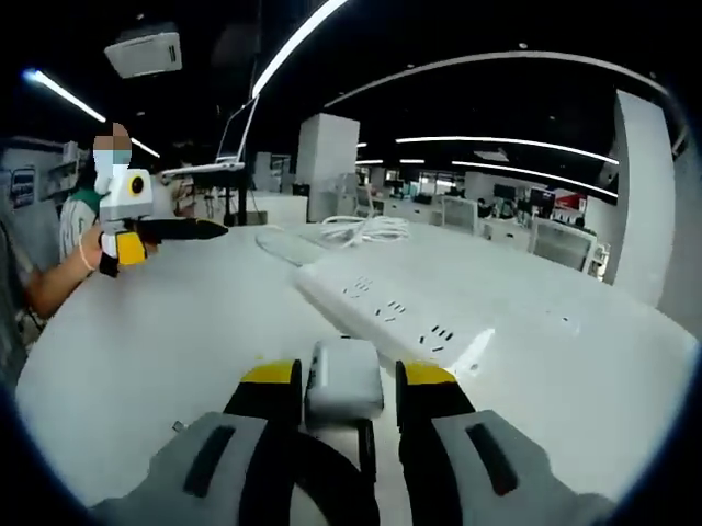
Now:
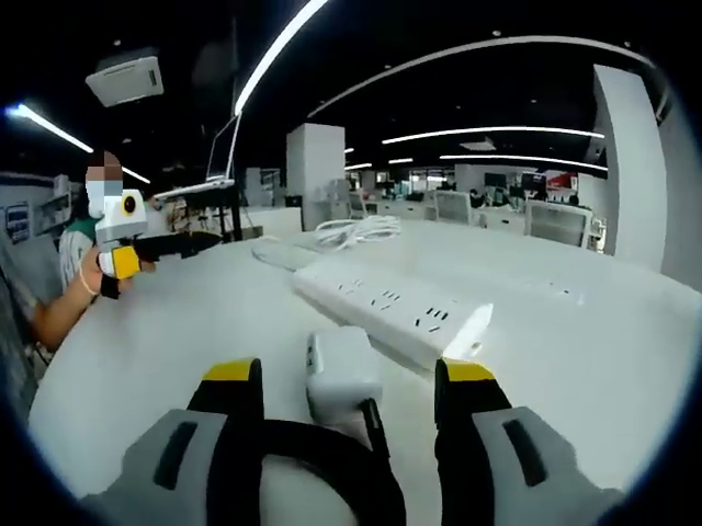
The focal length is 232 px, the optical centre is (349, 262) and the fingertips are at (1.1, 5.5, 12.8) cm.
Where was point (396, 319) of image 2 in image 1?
[400, 333]
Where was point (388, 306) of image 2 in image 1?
[394, 318]
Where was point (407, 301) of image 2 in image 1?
[412, 316]
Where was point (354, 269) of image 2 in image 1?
[359, 270]
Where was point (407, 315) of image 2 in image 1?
[412, 330]
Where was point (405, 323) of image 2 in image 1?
[409, 339]
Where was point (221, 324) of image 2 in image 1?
[220, 317]
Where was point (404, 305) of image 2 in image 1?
[409, 319]
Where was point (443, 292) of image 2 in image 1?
[446, 307]
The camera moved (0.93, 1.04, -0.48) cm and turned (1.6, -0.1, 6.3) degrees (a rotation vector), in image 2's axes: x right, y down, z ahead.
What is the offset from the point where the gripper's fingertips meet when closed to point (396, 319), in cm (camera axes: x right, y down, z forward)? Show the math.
In image 1: (400, 333)
Lens distortion: too large to triangulate
Depth ~ 16.9 cm
Right of the camera ~ 3.5 cm
Down from the camera ~ 4.3 cm
From the fingertips = (right, down, depth) - fingertips = (3.5, 4.3, 16.9) - (1.1, 5.5, 12.8) = (2.4, -1.2, 4.1) cm
Between the fingers? no
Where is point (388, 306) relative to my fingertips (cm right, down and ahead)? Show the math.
In image 1: (394, 318)
Lens distortion: small
Corrected for the turn = (394, 318) rotated by (-1.6, 0.1, -6.3) degrees = (401, 320)
Disparity in y = 320 - 306 = 14 px
Pixels from centre = 320 - 262 = 58 px
Depth = (focal length * move down - pixels from centre * move ahead) / disparity = (232 * 1.04 - 58 * (-0.48)) / 14 = (241.28 - (-27.84)) / 14 = 269.12 / 14 = 19.2 cm
Right of the camera = (x - centre x) * depth / focal length = (388 - 349) * 19.2 / 232 = 3.2 cm
Down from the camera = (y - centre y) * depth / focal length = (306 - 262) * 19.2 / 232 = 3.6 cm
From the fingertips = (right, down, depth) - fingertips = (3.2, 3.6, 19.2) - (1.1, 5.5, 12.8) = (2.1, -1.9, 6.4) cm
Between the fingers? no
